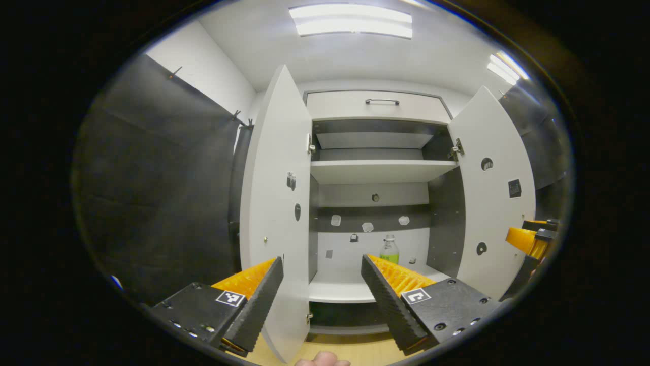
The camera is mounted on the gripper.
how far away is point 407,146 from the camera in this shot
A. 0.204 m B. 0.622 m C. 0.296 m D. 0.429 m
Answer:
B
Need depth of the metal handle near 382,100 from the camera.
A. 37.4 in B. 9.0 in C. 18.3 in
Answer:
C
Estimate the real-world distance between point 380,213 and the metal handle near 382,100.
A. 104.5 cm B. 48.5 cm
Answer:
B
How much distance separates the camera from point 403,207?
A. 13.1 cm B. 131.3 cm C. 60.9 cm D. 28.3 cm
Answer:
C
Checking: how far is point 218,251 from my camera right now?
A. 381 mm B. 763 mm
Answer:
B
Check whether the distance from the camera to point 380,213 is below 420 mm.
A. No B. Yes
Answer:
A
